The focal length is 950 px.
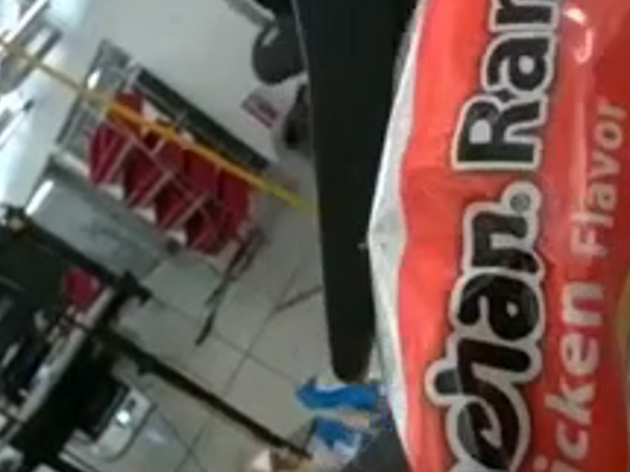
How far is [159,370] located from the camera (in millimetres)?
3413

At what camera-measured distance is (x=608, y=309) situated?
8.2 cm

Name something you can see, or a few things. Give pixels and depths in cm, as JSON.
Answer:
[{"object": "orange chicken packet", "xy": [540, 277], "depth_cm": 8.2}]

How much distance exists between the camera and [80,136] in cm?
500.6

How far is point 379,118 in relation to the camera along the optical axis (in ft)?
0.402

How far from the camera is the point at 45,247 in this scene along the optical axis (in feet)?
10.267

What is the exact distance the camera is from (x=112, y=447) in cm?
377.8

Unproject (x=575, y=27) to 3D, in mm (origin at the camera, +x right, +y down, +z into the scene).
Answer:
(24, -19, 87)

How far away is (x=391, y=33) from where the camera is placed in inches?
4.83

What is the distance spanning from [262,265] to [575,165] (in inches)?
225.75

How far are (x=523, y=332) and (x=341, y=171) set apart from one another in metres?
0.047

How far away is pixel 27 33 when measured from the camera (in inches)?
193.64

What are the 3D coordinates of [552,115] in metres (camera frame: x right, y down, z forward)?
(0.022, -0.011, 0.085)
